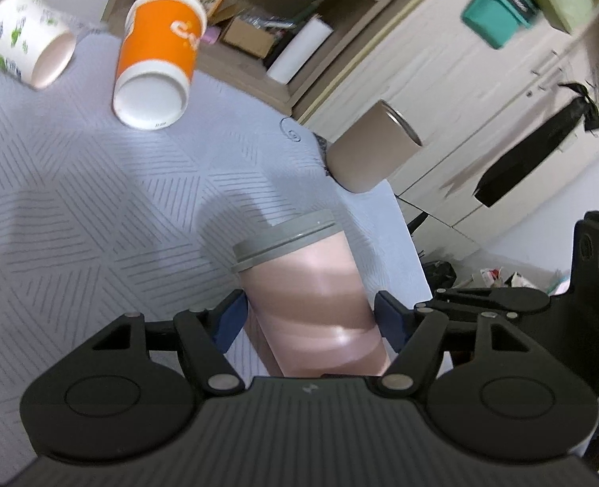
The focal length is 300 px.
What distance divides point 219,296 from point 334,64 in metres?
0.564

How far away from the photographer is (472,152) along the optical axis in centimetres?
71.2

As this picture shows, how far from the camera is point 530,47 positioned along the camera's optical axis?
418 mm

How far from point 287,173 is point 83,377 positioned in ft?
0.876

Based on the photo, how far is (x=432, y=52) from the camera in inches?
18.42

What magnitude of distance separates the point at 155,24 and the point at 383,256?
32.7cm

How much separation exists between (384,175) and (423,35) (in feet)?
1.197

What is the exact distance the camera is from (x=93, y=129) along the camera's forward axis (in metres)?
0.168

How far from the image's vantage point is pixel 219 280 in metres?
0.184

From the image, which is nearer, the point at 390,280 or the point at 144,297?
the point at 144,297

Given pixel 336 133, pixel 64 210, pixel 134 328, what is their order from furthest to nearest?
pixel 336 133
pixel 64 210
pixel 134 328

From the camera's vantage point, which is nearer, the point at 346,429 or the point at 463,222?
the point at 346,429

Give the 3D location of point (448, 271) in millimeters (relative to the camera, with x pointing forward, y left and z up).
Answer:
(1254, -690, -136)

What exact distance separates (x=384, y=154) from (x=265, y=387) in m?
0.301

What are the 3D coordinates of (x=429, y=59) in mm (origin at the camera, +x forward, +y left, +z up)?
(483, -267, 377)

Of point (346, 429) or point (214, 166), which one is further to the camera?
point (214, 166)

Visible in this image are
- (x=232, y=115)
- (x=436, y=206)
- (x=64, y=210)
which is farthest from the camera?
(x=436, y=206)

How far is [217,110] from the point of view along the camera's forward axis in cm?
27.4

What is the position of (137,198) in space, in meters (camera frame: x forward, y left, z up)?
(0.172, 0.106, 0.028)

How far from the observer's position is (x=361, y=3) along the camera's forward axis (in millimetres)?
472

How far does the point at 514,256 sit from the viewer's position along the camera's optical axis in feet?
3.701

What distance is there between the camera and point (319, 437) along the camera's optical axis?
0.045 metres

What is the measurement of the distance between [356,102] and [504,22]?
15.35 inches
